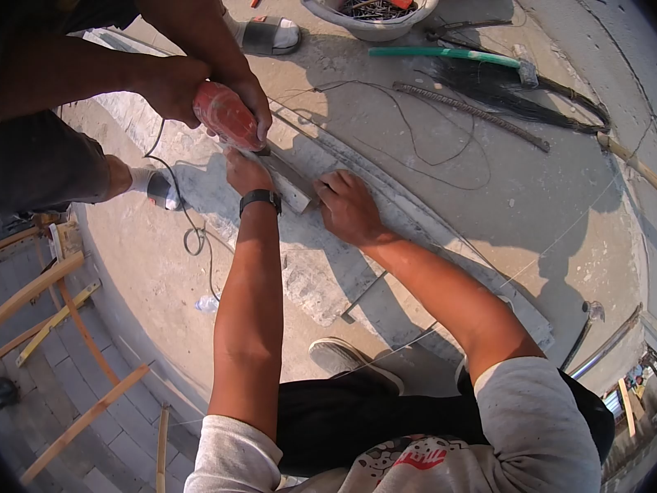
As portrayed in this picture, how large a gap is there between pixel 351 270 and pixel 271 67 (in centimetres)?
50.3

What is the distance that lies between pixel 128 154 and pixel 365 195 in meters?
0.878

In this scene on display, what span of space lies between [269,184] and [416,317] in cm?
38.9

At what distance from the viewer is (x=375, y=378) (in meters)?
0.533

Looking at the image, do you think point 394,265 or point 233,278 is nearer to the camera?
point 233,278

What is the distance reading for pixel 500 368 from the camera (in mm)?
187

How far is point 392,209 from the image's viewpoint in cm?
45.7

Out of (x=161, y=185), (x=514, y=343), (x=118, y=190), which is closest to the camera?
(x=514, y=343)

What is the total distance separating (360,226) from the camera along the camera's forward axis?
411mm

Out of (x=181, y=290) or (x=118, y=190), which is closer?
(x=118, y=190)

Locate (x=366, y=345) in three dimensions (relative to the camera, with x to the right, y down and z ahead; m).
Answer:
(0.097, 0.251, 0.604)

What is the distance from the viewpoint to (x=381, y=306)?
51.4 centimetres

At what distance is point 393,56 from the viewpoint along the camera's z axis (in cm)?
40.3

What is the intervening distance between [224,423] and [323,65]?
0.639 m

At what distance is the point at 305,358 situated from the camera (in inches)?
26.49

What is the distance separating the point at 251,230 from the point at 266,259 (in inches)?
1.82

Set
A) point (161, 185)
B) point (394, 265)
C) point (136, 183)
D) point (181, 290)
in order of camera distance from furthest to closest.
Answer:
point (181, 290)
point (161, 185)
point (136, 183)
point (394, 265)

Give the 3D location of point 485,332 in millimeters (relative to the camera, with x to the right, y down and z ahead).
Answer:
(175, 95, 229)

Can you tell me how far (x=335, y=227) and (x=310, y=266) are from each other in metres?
0.131

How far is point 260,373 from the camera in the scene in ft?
0.850

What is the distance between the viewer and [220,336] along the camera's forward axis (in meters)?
0.279

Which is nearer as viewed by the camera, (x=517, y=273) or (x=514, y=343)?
(x=514, y=343)

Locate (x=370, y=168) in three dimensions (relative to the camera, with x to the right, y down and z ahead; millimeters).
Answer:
(82, -152, 476)
